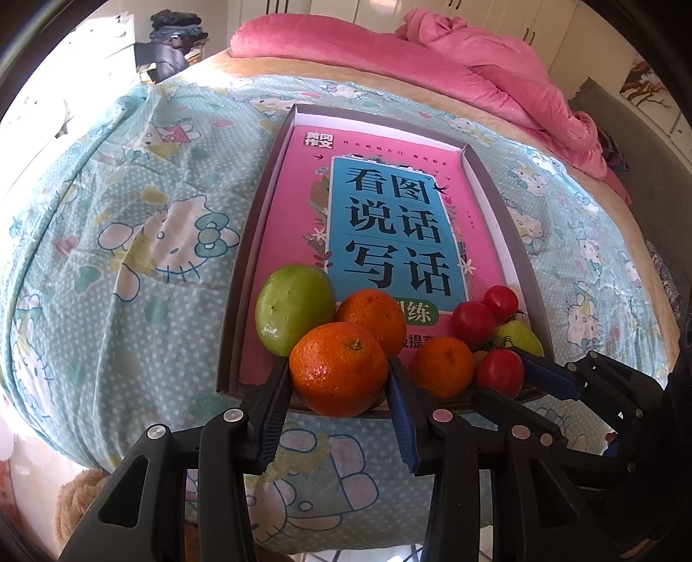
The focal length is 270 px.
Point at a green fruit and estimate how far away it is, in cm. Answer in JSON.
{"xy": [296, 299], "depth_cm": 12.8}
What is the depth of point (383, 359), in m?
0.107
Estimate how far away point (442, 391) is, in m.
0.132
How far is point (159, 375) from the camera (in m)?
0.129
